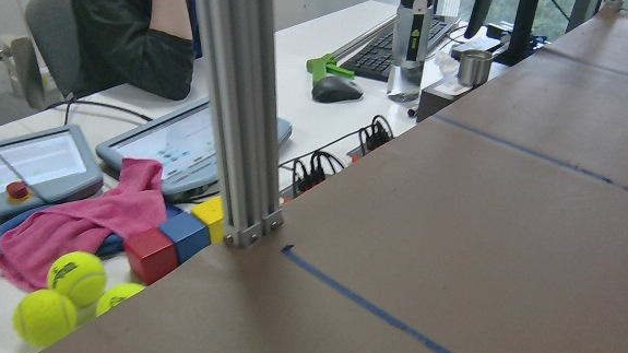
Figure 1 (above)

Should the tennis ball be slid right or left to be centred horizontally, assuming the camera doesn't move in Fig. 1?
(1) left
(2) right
(2) right
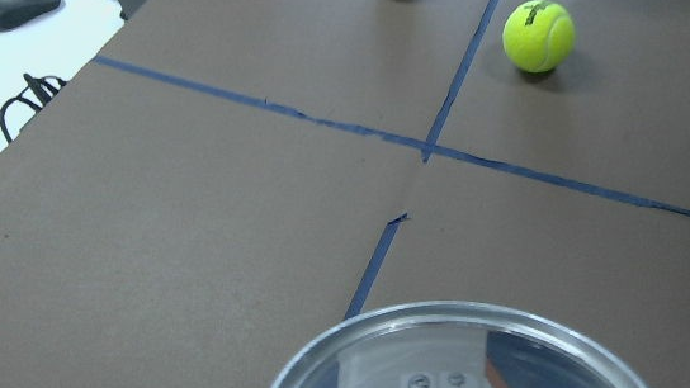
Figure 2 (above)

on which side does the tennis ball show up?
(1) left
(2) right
(2) right
